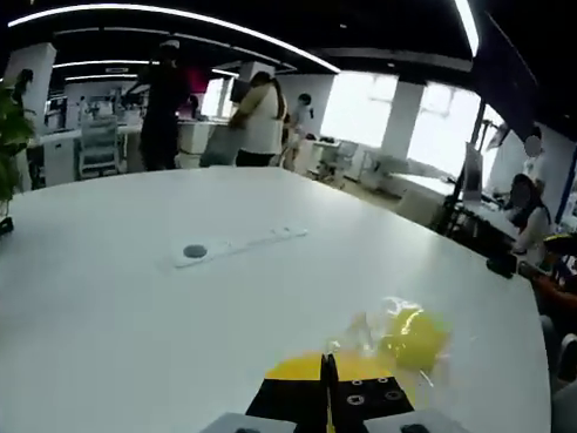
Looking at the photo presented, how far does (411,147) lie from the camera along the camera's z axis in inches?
172.33

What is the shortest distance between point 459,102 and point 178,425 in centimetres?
535.2

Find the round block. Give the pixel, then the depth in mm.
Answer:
(415, 337), 225 mm

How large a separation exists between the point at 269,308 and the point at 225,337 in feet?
0.245

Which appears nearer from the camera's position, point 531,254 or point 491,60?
point 491,60

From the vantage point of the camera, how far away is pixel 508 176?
301.5 centimetres

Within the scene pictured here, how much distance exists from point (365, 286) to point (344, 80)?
597.6 cm

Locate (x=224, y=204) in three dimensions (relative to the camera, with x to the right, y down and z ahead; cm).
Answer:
(-16.2, -3.1, 61.4)

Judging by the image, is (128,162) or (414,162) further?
(414,162)

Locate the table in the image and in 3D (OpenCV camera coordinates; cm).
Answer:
(122, 331), at (-19.1, 11.9, 20.9)

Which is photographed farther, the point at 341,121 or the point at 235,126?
the point at 341,121

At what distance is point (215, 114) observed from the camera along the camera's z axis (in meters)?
6.066

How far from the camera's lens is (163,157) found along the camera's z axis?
234.6cm

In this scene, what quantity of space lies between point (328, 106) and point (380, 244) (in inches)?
224.85

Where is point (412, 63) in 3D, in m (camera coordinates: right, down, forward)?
(2.121, -2.890, 3.527)

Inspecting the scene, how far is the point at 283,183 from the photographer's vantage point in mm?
920

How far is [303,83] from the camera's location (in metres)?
5.941

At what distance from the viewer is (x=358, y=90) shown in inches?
196.34

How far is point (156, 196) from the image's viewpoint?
0.593m
